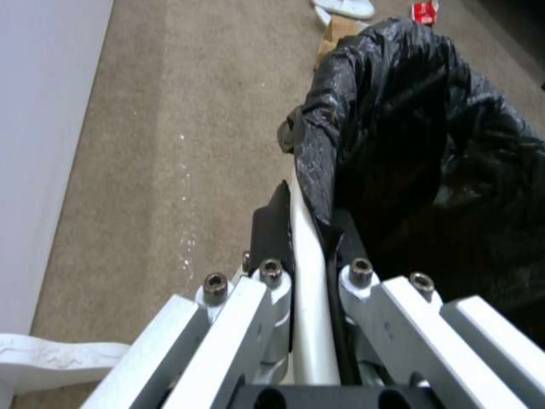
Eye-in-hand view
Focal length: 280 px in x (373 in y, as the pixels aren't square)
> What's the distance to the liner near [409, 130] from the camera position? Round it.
roughly 18 cm
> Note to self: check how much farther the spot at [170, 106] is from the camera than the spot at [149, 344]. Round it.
roughly 57 cm
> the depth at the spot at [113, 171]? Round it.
roughly 52 cm
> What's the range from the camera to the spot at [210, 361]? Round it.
roughly 6 cm
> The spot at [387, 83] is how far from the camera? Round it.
roughly 15 cm
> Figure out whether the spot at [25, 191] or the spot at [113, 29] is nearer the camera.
the spot at [25, 191]
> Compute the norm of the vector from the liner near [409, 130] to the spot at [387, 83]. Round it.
roughly 4 cm
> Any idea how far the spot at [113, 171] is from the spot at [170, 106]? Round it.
roughly 18 cm
